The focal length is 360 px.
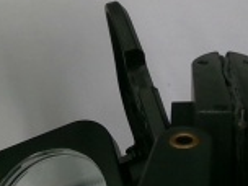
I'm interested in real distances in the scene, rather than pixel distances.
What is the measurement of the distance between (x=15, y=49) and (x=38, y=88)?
4.8cm

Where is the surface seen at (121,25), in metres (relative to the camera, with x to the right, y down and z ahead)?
(-0.001, -0.023, 0.120)

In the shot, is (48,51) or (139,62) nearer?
(139,62)

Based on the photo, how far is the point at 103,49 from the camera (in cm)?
30.5

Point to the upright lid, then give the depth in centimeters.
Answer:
[133,75], 11.3 centimeters

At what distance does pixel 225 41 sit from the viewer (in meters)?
0.281

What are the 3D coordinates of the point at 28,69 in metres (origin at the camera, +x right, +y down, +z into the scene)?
(-0.077, -0.021, 0.314)

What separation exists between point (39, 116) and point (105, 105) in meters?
0.051

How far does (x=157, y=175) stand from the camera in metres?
0.063

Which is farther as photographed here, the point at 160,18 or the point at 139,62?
the point at 160,18

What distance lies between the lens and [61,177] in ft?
0.601

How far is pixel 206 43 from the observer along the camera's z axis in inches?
11.20

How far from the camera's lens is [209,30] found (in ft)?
0.949

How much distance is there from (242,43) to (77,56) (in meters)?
0.138

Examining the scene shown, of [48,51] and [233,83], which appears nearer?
[233,83]

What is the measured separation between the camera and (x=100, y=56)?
30.3cm

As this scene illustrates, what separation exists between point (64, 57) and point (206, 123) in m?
0.246

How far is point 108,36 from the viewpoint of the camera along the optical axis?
31.1 centimetres
